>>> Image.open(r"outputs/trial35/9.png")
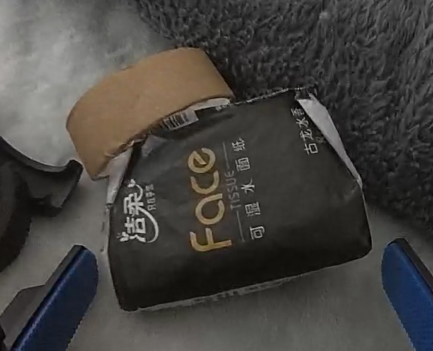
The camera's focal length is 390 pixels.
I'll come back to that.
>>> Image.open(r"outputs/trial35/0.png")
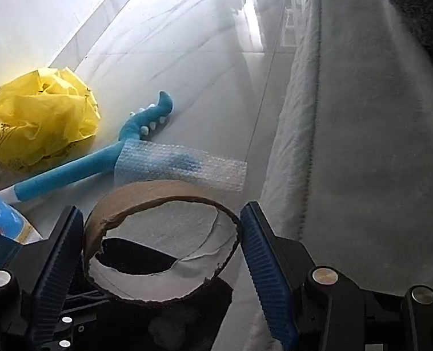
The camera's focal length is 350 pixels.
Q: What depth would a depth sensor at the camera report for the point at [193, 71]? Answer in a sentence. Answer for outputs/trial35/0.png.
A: It's about 99.9cm away.
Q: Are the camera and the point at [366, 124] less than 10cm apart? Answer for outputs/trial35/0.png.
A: No.
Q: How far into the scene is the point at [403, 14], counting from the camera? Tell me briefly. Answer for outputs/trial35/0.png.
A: Approximately 24.7cm.
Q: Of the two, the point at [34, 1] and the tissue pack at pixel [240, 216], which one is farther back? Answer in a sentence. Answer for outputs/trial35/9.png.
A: It would be the point at [34, 1].
